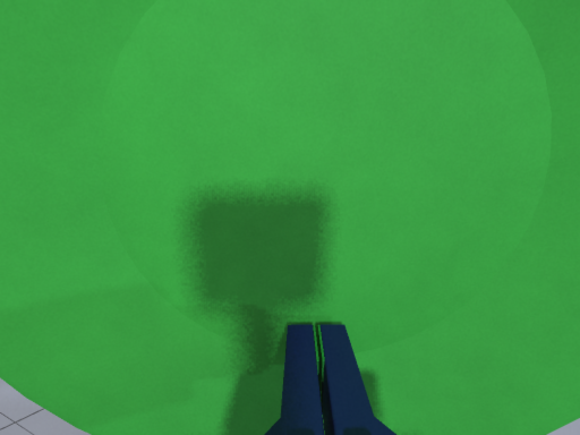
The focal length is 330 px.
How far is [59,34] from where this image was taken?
0.253 feet

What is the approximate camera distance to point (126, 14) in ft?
0.26

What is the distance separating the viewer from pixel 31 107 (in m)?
0.08

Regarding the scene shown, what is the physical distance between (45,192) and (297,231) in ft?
0.24

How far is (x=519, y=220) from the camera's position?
0.10 meters

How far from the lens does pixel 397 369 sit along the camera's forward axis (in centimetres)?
12.6

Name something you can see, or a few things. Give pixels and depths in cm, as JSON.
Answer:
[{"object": "plate", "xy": [290, 209], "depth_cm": 10.1}]

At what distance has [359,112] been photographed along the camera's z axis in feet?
0.29

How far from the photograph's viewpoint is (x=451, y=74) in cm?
8.4

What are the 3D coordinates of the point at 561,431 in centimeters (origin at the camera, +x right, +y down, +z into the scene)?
(12.5, 9.9, 15.4)

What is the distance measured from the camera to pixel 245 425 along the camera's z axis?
128mm

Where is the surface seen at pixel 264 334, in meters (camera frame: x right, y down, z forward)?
(-0.009, 0.043, 0.123)
